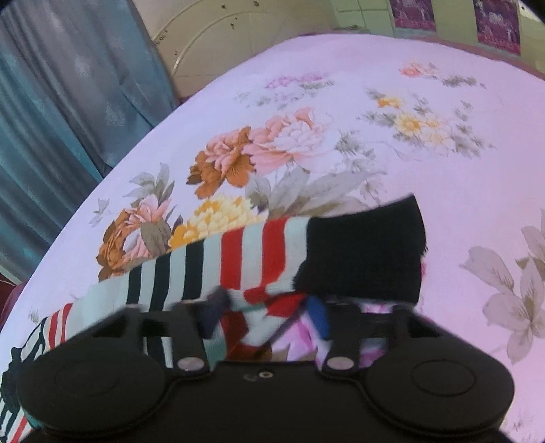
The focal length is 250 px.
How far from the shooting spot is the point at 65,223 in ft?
3.645

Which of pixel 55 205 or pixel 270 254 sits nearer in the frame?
pixel 270 254

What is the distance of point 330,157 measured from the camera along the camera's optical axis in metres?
0.214

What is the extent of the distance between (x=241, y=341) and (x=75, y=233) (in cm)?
37.7

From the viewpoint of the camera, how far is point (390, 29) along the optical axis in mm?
1461

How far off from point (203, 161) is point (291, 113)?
0.119 metres

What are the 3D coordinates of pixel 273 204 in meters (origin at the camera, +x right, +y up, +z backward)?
(0.005, 0.022, -0.207)

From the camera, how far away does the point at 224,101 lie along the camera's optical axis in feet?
1.219

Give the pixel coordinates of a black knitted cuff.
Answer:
(364,252)

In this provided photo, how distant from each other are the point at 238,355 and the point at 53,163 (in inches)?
56.79

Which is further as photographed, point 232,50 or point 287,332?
point 232,50

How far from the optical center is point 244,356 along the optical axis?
0.138m

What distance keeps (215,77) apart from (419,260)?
158.6cm

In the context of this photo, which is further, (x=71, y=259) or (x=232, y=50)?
(x=232, y=50)

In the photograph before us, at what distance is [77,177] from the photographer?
1.076m

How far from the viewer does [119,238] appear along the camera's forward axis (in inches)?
10.74

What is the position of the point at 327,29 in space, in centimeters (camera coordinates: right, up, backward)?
(52.2, 174.1, -163.8)

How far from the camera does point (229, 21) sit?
3.893ft
